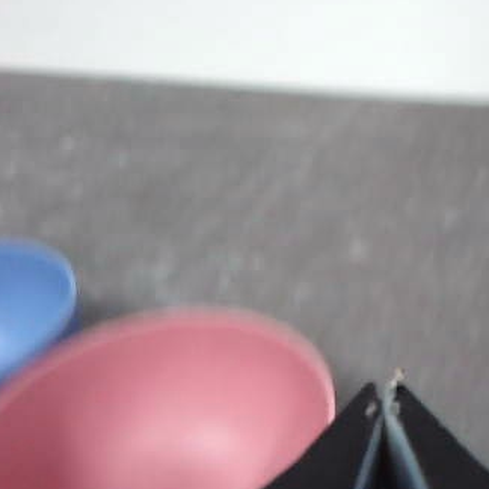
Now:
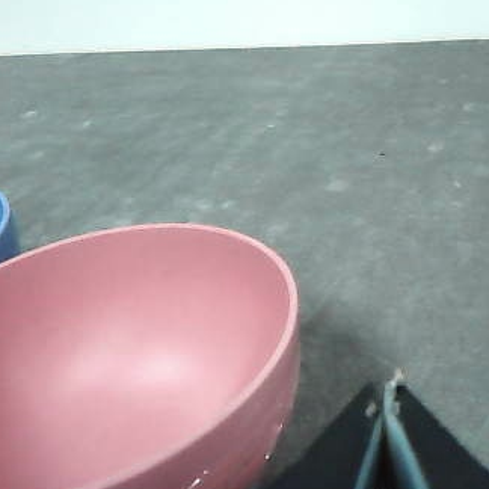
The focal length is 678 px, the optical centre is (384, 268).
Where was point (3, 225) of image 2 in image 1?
[69, 298]
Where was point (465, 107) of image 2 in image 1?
[478, 176]
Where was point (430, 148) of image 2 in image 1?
[446, 217]
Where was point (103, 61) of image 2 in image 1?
[136, 88]
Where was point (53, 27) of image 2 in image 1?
[89, 51]
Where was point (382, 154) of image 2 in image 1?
[401, 220]
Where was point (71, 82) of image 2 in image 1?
[106, 110]
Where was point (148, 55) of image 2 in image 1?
[180, 86]
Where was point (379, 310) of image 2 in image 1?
hidden
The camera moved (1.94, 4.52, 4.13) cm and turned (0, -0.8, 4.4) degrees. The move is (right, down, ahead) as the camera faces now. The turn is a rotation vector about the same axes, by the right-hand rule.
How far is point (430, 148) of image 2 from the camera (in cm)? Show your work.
Match in image 1: (446, 217)
Lens distortion: small
Corrected for the turn = (446, 217) rotated by (0, 0.8, -4.4) degrees = (451, 212)
Shift in y = 212 - 148 = 64 px
Pixels from centre = 212 - 268 = -56 px
Depth = (focal length * move down - pixels from centre * move ahead) / shift = (678 * 4.52 - (-56) * 4.13) / 64 = (3064.56 - (-231.28)) / 64 = 3295.84 / 64 = 51.5 cm
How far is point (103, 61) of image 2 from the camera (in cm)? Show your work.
Match in image 1: (136, 88)
Lens distortion: small
Corrected for the turn = (136, 88) rotated by (0, 0.8, -4.4) degrees = (134, 108)
Shift in y = 108 - 61 = 47 px
Pixels from centre = 108 - 268 = -160 px
Depth = (focal length * move down - pixels from centre * move ahead) / shift = (678 * 4.52 - (-160) * 4.13) / 47 = (3064.56 - (-660.8)) / 47 = 3725.36 / 47 = 79.3 cm
